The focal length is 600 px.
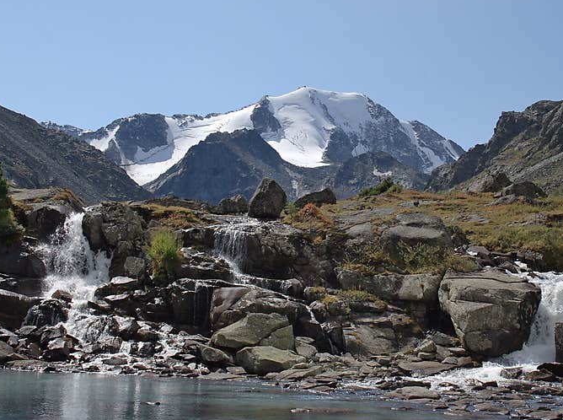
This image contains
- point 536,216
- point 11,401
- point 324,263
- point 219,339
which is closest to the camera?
point 11,401

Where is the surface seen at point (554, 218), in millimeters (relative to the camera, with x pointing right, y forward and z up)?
(23058, 49345, -748)

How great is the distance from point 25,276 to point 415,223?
85.9ft

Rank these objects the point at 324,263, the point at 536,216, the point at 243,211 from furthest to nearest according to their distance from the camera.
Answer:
the point at 243,211 > the point at 536,216 > the point at 324,263

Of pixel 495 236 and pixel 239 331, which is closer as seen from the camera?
pixel 239 331

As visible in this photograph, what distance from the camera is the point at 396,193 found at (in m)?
73.5

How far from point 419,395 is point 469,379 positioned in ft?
13.8

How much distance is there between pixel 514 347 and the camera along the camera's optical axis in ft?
96.7

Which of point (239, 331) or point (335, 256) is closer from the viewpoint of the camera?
point (239, 331)

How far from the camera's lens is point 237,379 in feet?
87.0

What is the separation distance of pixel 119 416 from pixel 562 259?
3589 cm

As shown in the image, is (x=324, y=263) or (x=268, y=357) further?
(x=324, y=263)

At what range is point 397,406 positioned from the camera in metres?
19.5

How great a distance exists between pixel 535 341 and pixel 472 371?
547cm

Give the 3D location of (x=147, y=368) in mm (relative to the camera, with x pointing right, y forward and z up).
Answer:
(-6393, 28678, -7626)

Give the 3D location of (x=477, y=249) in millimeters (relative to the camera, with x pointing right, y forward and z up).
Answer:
(13912, 41612, -2785)

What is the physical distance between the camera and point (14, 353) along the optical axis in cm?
2981

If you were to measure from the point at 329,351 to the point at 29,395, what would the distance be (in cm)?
1613

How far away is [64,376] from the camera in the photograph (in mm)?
25776

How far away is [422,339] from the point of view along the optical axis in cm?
3276

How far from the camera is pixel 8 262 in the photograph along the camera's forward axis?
126ft

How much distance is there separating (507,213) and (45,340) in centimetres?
4154

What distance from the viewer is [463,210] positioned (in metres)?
60.3
